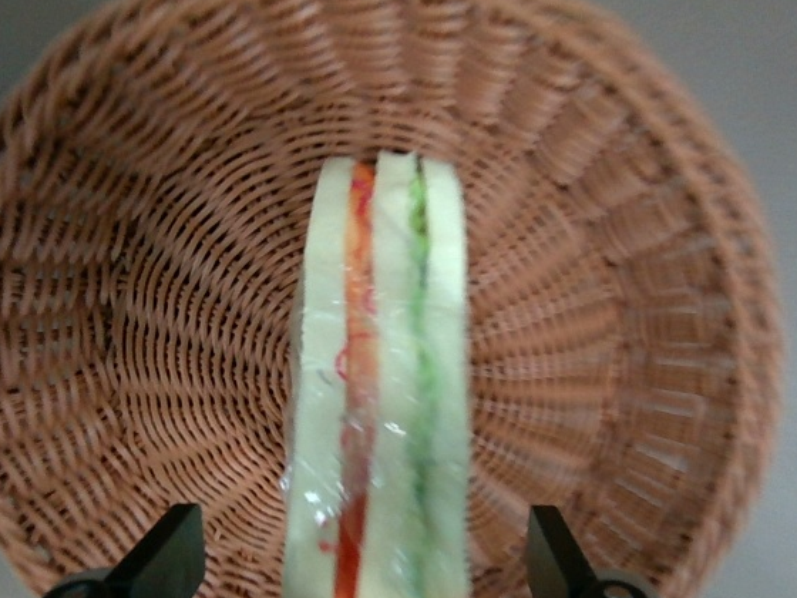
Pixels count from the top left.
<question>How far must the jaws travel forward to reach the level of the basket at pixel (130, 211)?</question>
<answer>6.9 cm</answer>
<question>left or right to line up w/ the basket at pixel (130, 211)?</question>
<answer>left</answer>
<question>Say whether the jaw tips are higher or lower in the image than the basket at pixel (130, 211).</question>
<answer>lower</answer>
